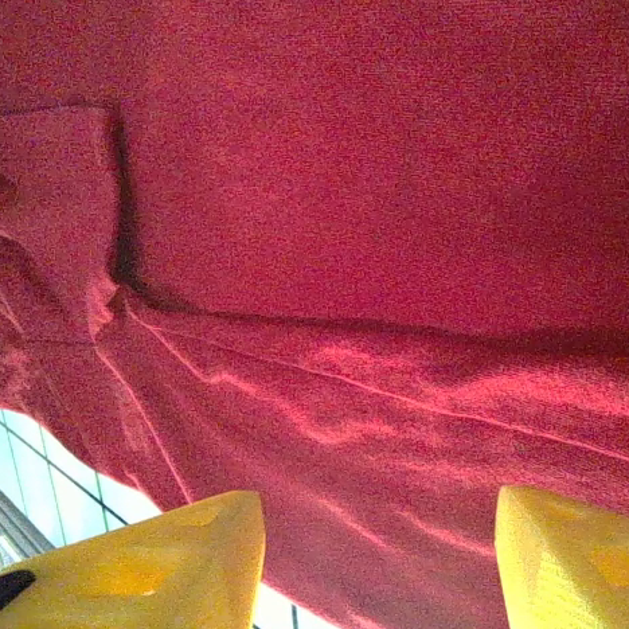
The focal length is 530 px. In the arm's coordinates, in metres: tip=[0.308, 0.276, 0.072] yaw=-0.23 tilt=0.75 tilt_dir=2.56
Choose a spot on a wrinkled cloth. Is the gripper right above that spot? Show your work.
Wrinkled cloth: pixel (448, 192)
Going straight down, the gripper lands at: (515, 421)
Gap right in the image ~ -0.021 m
Gap up in the image ~ 0.055 m
Image right, in the arm's axes = (cos(yaw), sin(yaw)) = (cos(-0.23), sin(-0.23)) = (0.974, -0.228)
Image up, in the arm's axes = (-sin(yaw), cos(yaw)) = (0.228, 0.974)
Move = gap right * image right + gap up * image up = -0.021 * (0.974, -0.228) + 0.055 * (0.228, 0.974) = (-0.008, 0.058) m
Target = tip + move = (0.308, 0.276) + (-0.008, 0.058) = (0.300, 0.334) m
Distance to move = sqrt((-0.008)**2 + 0.058**2) = 0.059 m
Lined up (within 0.02 m)? 0.059 >= 0.02, so no
